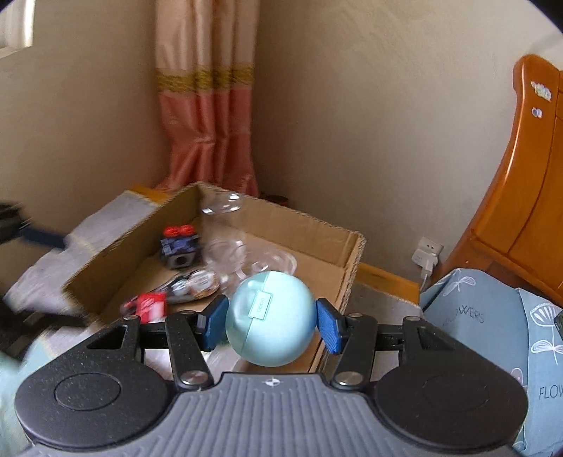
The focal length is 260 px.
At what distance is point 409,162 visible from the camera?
2.233 ft

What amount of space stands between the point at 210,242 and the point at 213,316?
9.76 inches

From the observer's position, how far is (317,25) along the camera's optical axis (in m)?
0.57

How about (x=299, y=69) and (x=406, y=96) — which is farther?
(x=299, y=69)

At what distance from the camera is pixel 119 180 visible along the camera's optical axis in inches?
24.64

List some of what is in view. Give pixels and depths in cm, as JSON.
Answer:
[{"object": "pale blue ball-shaped case", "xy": [270, 318], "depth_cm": 12.2}]

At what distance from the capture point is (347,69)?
620 millimetres

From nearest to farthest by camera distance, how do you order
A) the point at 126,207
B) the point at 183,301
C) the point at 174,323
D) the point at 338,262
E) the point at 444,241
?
the point at 174,323 → the point at 183,301 → the point at 338,262 → the point at 126,207 → the point at 444,241

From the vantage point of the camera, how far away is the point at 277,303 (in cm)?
12.6

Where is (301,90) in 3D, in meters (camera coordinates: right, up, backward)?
(0.095, 0.472, -0.724)

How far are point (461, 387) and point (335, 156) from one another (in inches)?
32.79

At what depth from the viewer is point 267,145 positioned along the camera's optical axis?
2.952 ft

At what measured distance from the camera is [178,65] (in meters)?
0.48

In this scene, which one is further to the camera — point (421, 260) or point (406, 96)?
point (421, 260)

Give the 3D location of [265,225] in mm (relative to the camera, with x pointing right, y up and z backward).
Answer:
(-8, 22, -367)

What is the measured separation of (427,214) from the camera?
2.413 feet

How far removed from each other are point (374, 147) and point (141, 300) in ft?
2.41

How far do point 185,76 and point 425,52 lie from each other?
0.62 m
